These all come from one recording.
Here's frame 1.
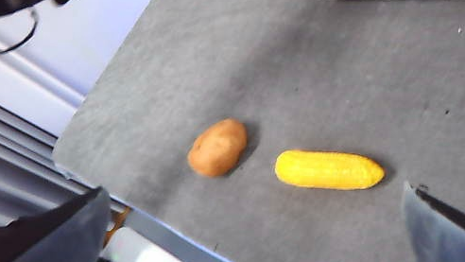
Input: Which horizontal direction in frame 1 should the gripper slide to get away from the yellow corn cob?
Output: Left.
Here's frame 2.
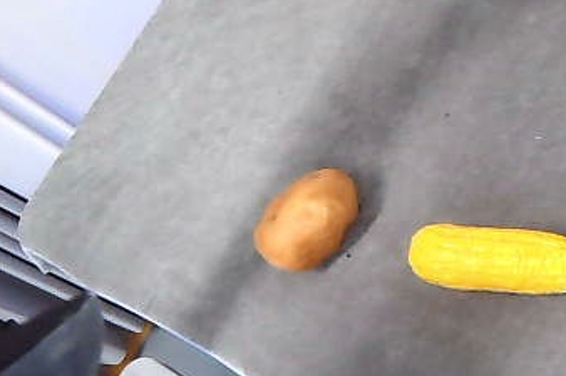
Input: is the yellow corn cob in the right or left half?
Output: Right.
